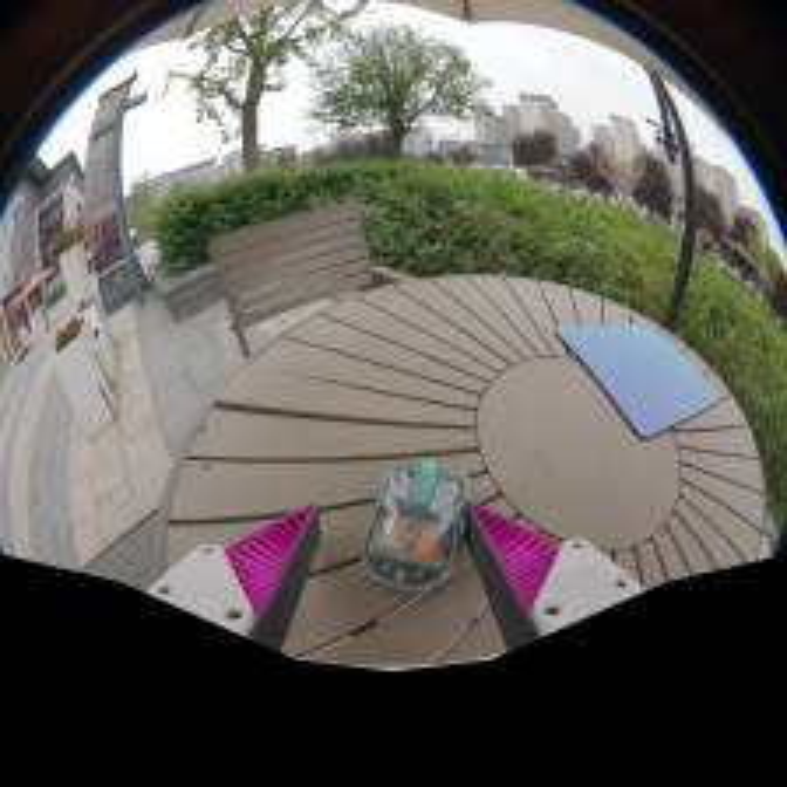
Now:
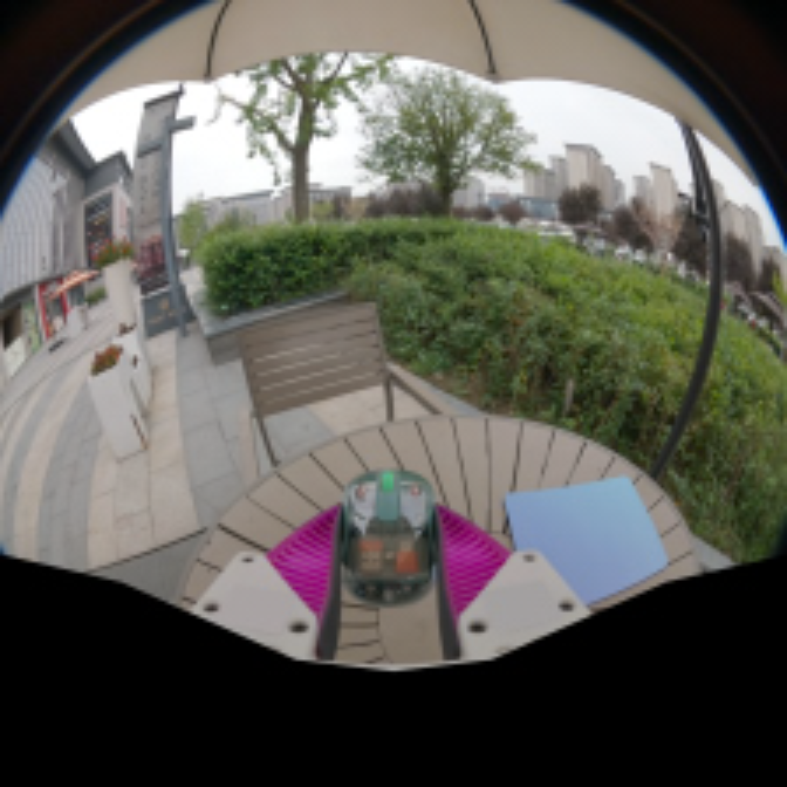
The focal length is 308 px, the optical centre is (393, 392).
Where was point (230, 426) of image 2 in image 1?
[199, 376]
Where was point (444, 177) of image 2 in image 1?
[395, 121]
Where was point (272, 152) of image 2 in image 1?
[220, 114]
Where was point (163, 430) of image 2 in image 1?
[131, 396]
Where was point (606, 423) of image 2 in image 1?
hidden
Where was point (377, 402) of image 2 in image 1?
hidden
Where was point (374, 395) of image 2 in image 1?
hidden
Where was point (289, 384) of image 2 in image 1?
[269, 290]
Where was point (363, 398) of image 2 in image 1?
hidden
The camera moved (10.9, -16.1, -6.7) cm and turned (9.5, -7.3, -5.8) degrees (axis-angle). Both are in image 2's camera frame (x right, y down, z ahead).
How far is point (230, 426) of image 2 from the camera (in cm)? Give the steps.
Same point in image 1: (199, 376)
Lens distortion: too large to triangulate
Depth ≈ 187.8 cm
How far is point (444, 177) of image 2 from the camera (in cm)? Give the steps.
Same point in image 1: (395, 121)
Lens distortion: too large to triangulate
Depth ≈ 463.0 cm
